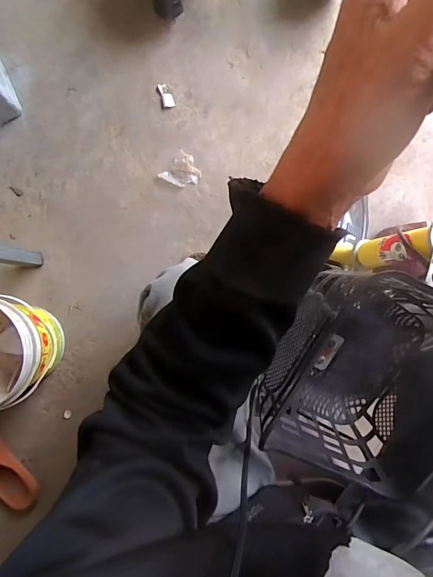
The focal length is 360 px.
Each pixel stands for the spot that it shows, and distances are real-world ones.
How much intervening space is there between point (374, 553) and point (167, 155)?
2.590 ft

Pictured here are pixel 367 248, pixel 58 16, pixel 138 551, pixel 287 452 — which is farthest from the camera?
pixel 58 16

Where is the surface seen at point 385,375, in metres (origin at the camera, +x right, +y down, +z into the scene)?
(0.209, 0.107, 0.448)

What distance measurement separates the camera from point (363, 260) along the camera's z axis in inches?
17.68

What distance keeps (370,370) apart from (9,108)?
0.86 meters

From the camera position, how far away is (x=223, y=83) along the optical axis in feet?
2.74

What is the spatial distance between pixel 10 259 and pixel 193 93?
1.778ft

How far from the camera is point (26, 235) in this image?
2.648ft

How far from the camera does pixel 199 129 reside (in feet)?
2.72

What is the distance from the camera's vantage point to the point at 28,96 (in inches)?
31.94

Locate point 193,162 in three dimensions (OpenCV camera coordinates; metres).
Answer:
(-0.052, -0.286, 0.819)

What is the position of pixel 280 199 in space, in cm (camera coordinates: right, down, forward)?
(3.4, -4.6, 18.9)

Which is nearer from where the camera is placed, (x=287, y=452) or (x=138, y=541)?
(x=138, y=541)

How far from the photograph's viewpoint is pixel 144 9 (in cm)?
83.8

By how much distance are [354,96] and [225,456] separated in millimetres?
340

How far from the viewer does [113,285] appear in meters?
0.86

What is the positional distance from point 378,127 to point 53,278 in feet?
2.58

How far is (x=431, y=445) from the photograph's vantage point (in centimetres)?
37.3

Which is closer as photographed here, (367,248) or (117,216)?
(367,248)

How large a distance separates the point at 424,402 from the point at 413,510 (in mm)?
110

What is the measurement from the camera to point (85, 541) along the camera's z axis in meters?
0.19

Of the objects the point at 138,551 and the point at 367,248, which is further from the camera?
the point at 367,248

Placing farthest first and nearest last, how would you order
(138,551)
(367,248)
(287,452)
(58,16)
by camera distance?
(58,16) → (367,248) → (287,452) → (138,551)
